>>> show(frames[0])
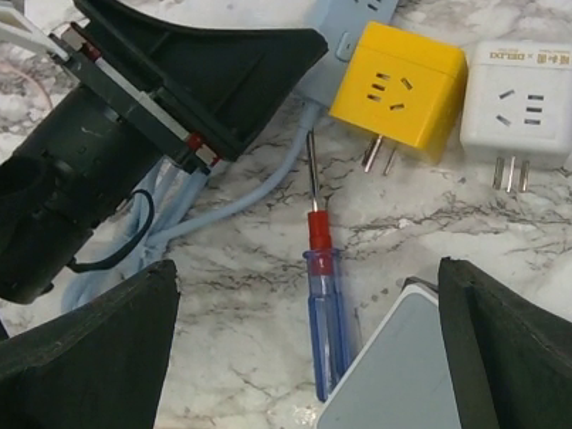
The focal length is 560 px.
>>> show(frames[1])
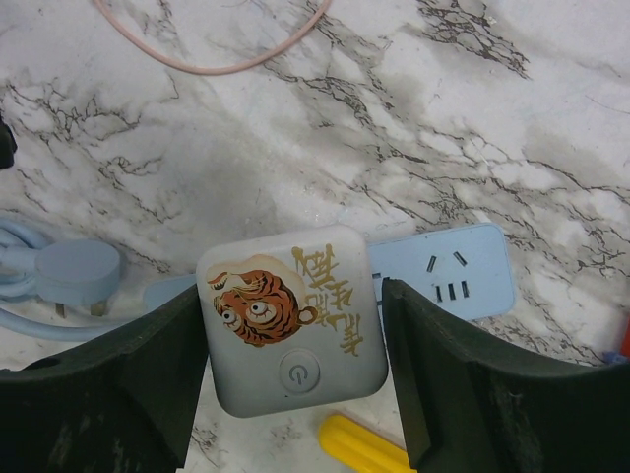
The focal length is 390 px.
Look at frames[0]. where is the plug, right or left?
right
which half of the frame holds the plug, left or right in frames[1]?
left
